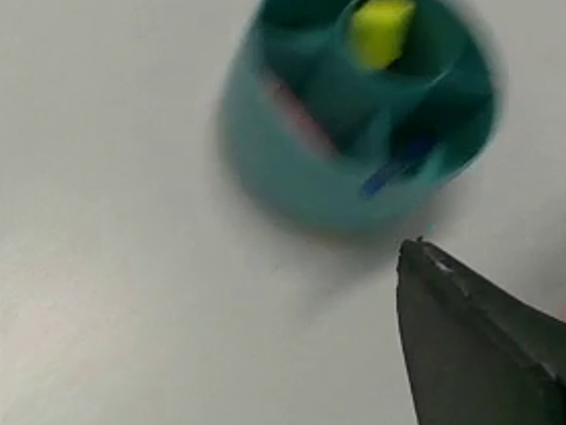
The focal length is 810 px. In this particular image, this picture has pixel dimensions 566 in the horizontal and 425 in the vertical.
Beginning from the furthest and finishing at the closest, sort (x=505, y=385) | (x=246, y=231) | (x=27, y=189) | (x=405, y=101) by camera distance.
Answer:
1. (x=246, y=231)
2. (x=27, y=189)
3. (x=405, y=101)
4. (x=505, y=385)

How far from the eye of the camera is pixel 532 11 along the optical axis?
643 millimetres

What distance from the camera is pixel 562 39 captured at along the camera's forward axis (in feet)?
2.104

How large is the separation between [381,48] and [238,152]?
0.099 metres

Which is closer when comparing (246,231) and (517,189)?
(246,231)

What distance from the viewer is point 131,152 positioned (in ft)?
1.593

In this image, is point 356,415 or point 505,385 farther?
point 356,415

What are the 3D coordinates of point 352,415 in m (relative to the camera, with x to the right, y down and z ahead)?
(0.038, 0.115, 0.466)

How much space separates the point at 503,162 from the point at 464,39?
0.129m

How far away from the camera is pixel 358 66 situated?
1.356 ft

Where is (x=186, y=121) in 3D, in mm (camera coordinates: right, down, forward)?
(-61, -58, 506)

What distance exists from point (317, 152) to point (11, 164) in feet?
0.600

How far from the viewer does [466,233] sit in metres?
0.540

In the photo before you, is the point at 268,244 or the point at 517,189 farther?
the point at 517,189

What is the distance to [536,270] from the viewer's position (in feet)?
1.790

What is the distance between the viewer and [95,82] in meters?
0.496

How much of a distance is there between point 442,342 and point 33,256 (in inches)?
14.12

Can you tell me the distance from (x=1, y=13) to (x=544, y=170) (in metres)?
0.386

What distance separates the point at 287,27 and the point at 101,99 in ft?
0.410

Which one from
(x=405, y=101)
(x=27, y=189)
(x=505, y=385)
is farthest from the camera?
(x=27, y=189)

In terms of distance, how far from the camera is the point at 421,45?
0.443 metres

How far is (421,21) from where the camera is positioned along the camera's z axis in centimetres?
44.0

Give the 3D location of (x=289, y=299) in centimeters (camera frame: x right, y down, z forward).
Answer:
(0.3, 5.1, 48.1)
